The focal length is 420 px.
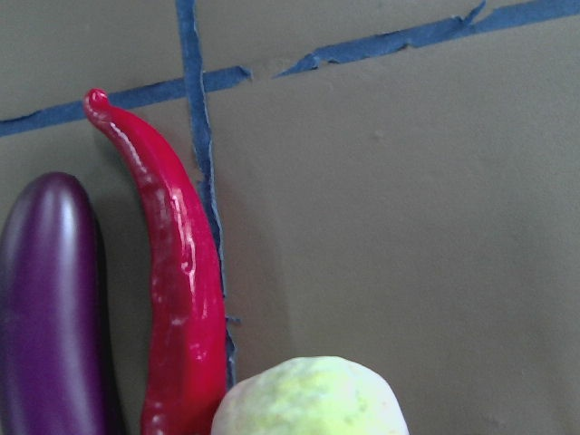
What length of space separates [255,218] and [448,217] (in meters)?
0.084

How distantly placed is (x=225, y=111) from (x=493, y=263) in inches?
5.34

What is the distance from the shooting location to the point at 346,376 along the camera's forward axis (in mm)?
136

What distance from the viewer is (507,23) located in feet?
0.590

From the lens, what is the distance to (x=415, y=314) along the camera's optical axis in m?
0.175

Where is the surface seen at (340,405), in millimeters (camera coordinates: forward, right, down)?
(126, 15, 57)

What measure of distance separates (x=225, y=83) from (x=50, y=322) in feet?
0.421

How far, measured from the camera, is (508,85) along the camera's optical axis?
0.582 feet

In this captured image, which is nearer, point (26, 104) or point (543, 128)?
point (543, 128)

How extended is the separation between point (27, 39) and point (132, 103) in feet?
0.243

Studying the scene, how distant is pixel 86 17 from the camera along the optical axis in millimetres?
216

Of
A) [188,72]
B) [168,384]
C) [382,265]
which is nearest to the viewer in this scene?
[168,384]

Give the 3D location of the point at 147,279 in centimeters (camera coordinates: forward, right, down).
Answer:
(19.6, -6.7, 3.0)

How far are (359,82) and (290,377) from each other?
12.8 centimetres

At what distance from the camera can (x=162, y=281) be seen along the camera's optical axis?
16.8 cm

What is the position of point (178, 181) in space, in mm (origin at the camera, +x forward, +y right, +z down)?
(179, -48, -15)

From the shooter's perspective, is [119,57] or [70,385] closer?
[70,385]

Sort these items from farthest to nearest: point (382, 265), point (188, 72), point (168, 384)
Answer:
point (188, 72) > point (382, 265) > point (168, 384)

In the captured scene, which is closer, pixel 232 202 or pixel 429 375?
pixel 429 375

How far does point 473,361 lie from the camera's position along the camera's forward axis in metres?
0.169

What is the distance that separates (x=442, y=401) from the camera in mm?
170

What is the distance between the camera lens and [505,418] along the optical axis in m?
0.165

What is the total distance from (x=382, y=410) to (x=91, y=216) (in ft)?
0.473
